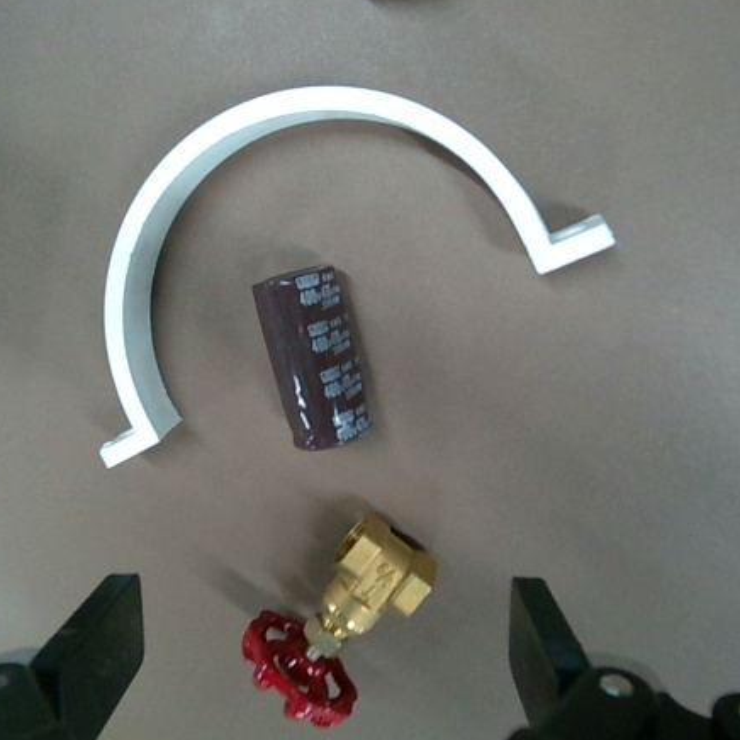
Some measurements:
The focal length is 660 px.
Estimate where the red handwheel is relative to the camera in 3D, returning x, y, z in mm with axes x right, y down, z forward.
[-26, 119, 250]

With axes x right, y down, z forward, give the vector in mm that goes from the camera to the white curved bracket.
[-36, -81, 214]

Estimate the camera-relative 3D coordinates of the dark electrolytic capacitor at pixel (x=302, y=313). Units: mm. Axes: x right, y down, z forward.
[-21, -18, 221]

